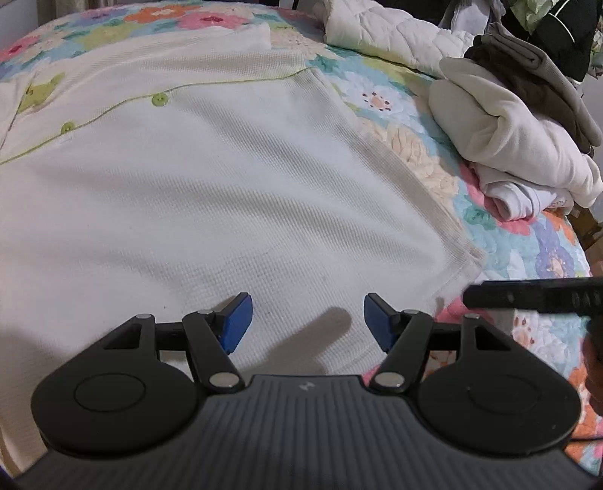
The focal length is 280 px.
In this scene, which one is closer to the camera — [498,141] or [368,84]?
[498,141]

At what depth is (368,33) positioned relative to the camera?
46.2 centimetres

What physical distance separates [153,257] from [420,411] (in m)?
0.168

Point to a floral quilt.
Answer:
(415,124)

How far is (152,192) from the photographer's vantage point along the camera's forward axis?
0.182 metres

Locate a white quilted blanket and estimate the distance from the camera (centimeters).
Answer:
(384,29), 47.9 centimeters

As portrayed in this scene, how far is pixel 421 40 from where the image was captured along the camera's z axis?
0.499 m

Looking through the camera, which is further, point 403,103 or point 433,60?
point 433,60

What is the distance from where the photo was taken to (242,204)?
7.27 inches

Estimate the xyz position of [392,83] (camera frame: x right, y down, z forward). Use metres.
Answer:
(0.156, -0.279, 0.438)

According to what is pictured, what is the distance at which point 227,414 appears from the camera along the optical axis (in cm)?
4.8

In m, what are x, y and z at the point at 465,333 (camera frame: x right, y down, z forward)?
(0.052, 0.031, 0.077)

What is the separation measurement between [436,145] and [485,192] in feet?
0.306

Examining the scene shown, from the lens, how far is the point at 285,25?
518 millimetres

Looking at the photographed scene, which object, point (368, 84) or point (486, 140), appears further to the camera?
point (368, 84)

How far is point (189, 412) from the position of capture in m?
0.046

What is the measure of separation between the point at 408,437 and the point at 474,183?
1.198ft

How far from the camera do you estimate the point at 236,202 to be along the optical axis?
0.185 meters

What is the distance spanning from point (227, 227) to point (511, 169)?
335 millimetres

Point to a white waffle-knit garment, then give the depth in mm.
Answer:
(211, 196), 188 mm
